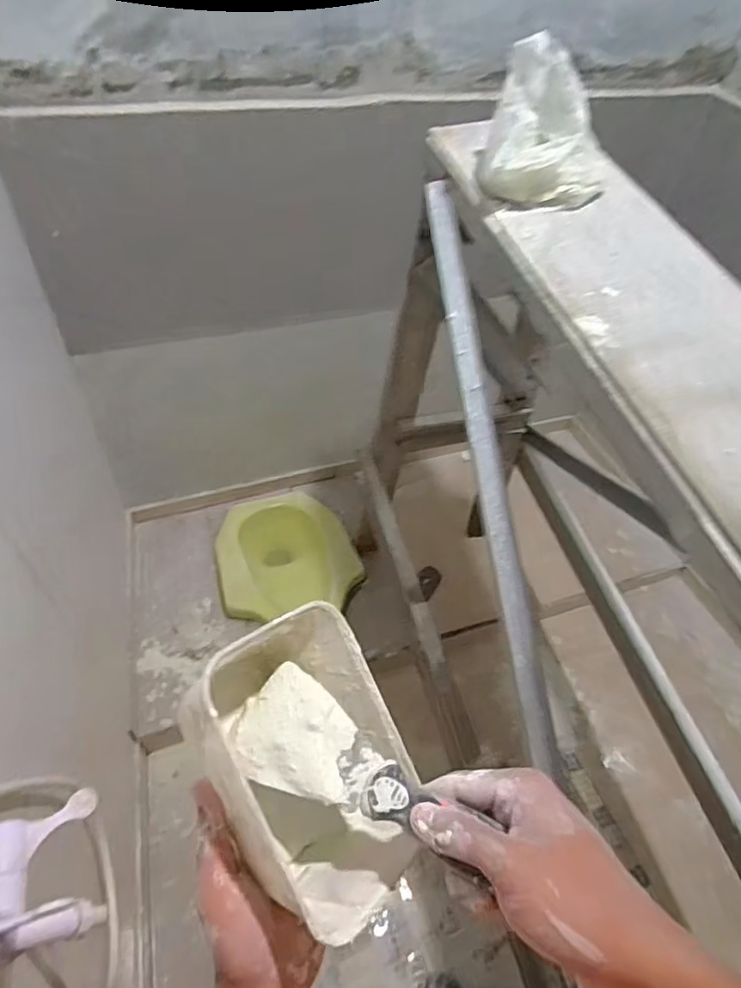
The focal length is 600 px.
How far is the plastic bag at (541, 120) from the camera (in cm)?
69.0
